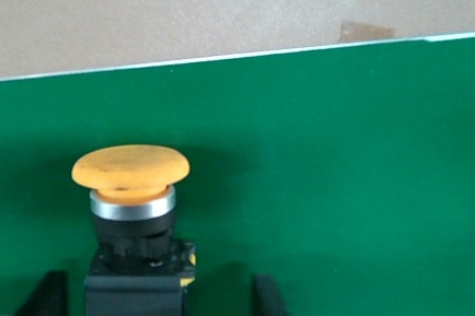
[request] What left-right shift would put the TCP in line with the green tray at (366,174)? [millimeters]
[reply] 78 mm to the right
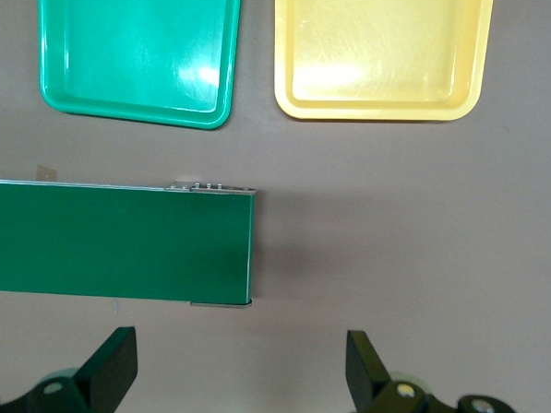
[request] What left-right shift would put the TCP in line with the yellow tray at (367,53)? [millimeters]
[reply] 146 mm to the right
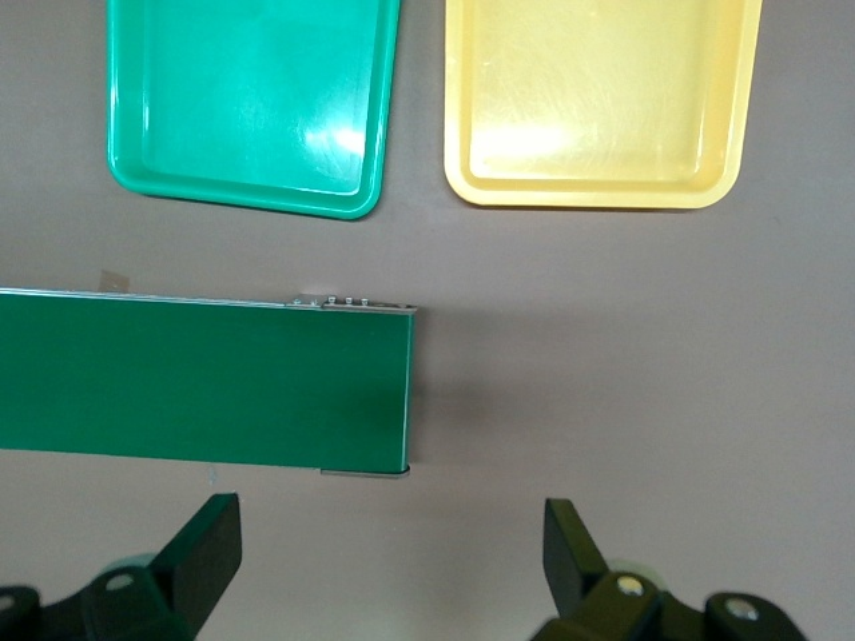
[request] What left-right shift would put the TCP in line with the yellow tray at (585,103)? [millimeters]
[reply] 157 mm to the right
